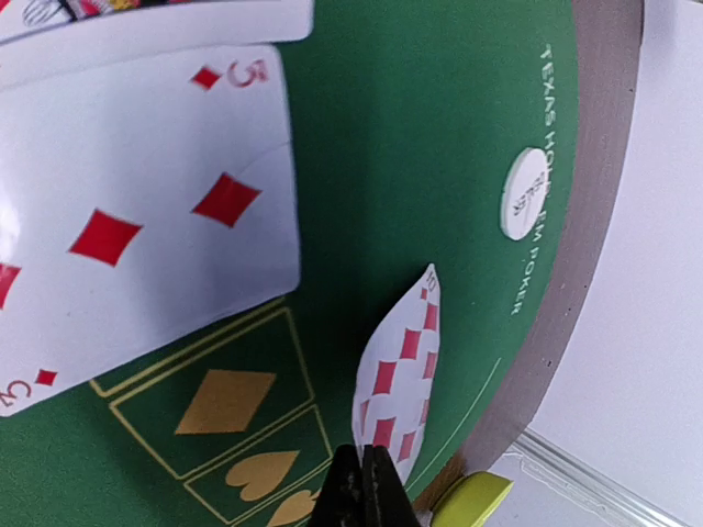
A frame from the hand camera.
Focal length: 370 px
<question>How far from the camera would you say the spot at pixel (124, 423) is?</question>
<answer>about 3.0 in</answer>
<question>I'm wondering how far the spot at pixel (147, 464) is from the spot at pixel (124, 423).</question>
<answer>about 0.8 in</answer>
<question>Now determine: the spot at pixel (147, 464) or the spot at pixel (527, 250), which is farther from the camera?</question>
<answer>the spot at pixel (527, 250)</answer>
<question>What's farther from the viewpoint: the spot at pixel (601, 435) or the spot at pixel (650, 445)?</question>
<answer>the spot at pixel (601, 435)</answer>
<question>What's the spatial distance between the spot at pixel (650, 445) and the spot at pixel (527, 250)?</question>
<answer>about 19.3 in</answer>
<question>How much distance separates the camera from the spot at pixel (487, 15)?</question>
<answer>about 4.3 in</answer>
